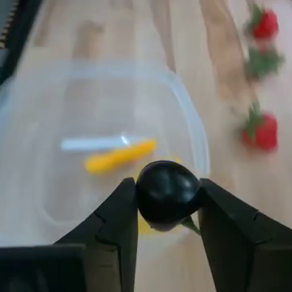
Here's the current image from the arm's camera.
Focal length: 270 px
### Need depth of the dark purple berry at (168, 193) from the camera.
About 0.094 m

### I need the width of the dark purple berry at (168, 193).
About 0.025 m

